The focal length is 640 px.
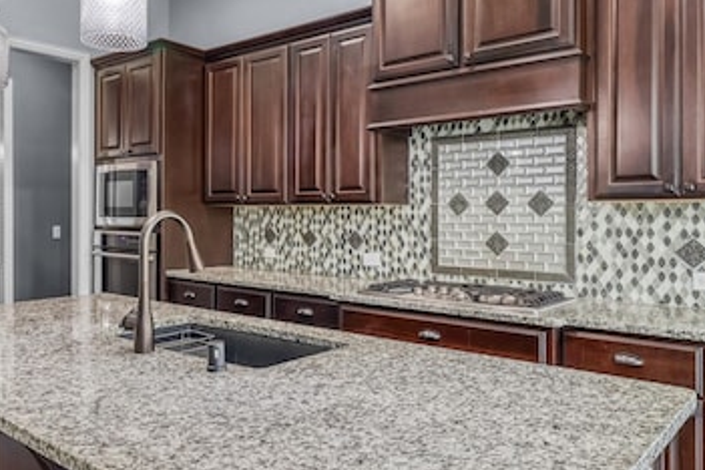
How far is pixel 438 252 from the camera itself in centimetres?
359

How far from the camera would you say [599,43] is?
2.81m

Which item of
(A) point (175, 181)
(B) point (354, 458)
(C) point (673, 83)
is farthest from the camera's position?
(A) point (175, 181)

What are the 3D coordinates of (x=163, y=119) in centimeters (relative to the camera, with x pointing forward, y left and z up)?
(390, 119, 73)

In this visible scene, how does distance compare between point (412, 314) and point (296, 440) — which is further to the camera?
point (412, 314)

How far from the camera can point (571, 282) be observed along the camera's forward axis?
319 centimetres

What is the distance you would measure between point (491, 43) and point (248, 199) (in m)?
1.71

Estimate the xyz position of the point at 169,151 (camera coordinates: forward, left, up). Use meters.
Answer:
(3.94, 1.16, 0.53)

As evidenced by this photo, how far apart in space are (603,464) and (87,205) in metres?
4.05

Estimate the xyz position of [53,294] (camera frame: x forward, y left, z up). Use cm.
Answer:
(525, 259, -51)

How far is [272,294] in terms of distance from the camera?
3.44m

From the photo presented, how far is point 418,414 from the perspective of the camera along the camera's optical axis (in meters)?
1.24

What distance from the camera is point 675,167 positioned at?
2649mm

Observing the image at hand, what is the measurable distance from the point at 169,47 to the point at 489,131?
6.63ft

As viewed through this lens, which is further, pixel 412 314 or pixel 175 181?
pixel 175 181

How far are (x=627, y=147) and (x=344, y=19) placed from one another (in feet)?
5.22

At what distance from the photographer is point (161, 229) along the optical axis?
3941mm

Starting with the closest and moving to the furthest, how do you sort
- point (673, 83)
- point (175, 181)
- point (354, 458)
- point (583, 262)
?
point (354, 458), point (673, 83), point (583, 262), point (175, 181)

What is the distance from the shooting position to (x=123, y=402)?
1.22 meters

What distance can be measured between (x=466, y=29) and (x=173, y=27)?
8.90 ft

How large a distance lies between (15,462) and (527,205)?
254 cm

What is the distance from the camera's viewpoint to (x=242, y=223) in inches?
175

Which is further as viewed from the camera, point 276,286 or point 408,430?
point 276,286
